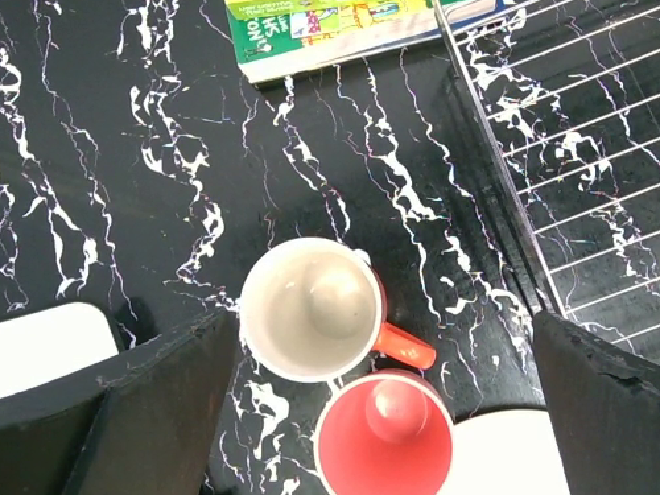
- Range to the cream-lined cup at (308, 308)? I need it in millimeters. Format: JSON
- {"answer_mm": 385}
- how far in front of the tool tip is the pink-lined cup at (383, 448), along the approach
I need it in millimeters. Format: JSON
- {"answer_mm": 49}
- How big is the sideways gap from the hand to the cream-lined cup at (308, 308), and which way? I need it in millimeters. Format: JSON Positive means right.
- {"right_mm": -61}
- what sideways move puts the gripper in line with the pink-lined cup at (383, 448)? I need it in millimeters. Format: JSON Count right as positive.
- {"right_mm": -4}
